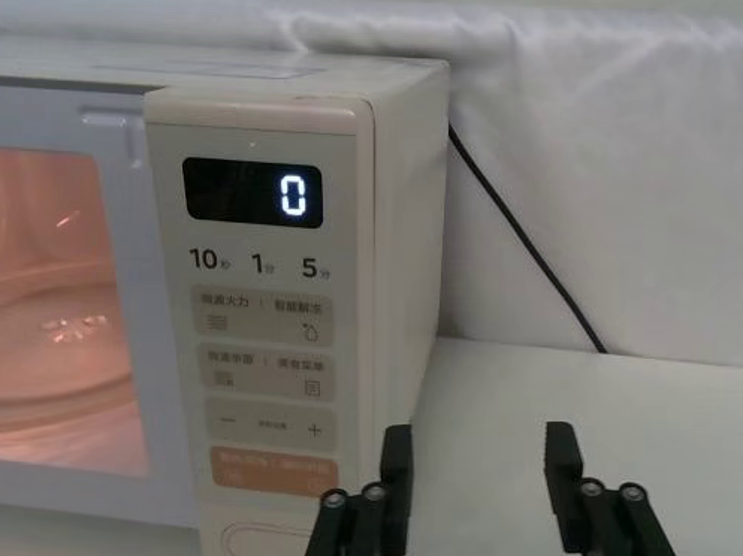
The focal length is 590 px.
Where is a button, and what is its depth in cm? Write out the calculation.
Position in the image: (233, 419)
Edges: (206, 417), (335, 431)
Size in the image = sqrt((335 - 206)^2 + (431 - 417)^2) = 130 px
Actual size ≈ 5.7 cm
Distance = focal length * actual size / size in the image = 590 * 5.7 / 130 = 25.9 cm
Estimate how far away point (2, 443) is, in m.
0.323
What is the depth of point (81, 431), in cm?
33.5
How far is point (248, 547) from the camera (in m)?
0.279
